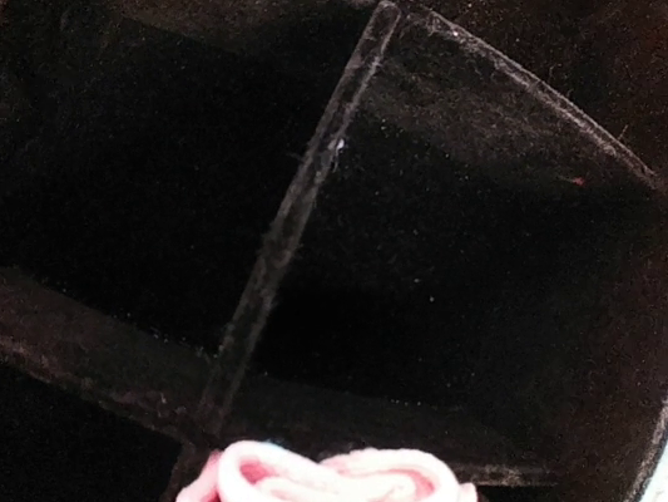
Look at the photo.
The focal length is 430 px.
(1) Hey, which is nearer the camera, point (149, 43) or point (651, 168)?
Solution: point (651, 168)
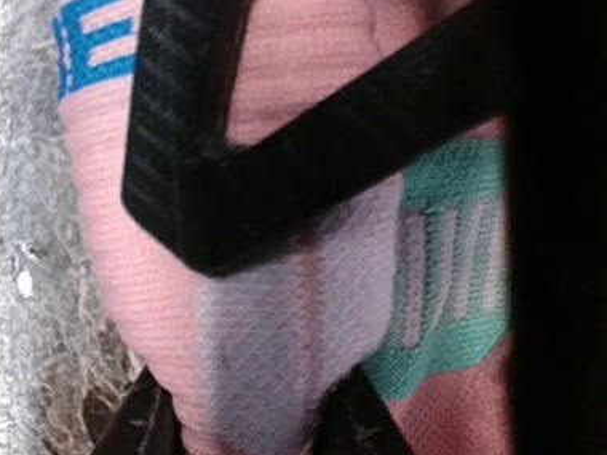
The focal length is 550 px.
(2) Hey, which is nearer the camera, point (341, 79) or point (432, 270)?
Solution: point (341, 79)
